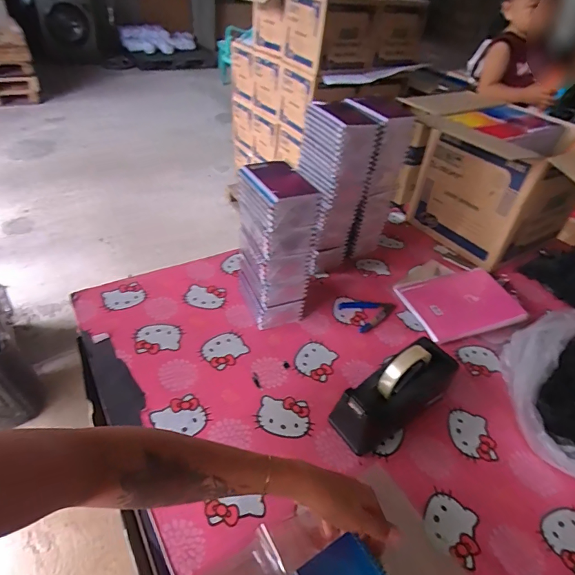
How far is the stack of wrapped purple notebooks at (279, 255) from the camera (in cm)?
76.5
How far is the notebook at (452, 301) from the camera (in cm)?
86.7
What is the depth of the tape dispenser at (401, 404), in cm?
62.5
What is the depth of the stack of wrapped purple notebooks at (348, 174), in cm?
89.3
